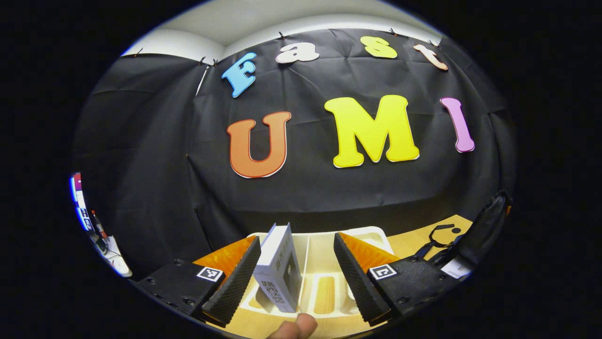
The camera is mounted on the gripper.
Query: Need depth of the upright book located at (278, 268) from the camera. I need it in m. Format: JSON
Result: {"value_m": 0.179}
Query: The bookshelf located at (324, 282) is how far from the camera, in m? Format: JSON
Result: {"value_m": 0.291}
Query: Along the viewing direction, how far away is pixel (279, 75), in m? Format: JSON
Result: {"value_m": 0.546}
Query: Identify whichever of pixel (202, 265) and pixel (189, 181) lies farther from the camera. Format: JSON
Result: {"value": "pixel (189, 181)"}
Query: closer to camera: pixel (406, 177) or pixel (300, 89)? Format: JSON
Result: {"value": "pixel (406, 177)"}
Query: Depth estimate for pixel (276, 77), please. I need it in m. Format: JSON
Result: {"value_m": 0.550}
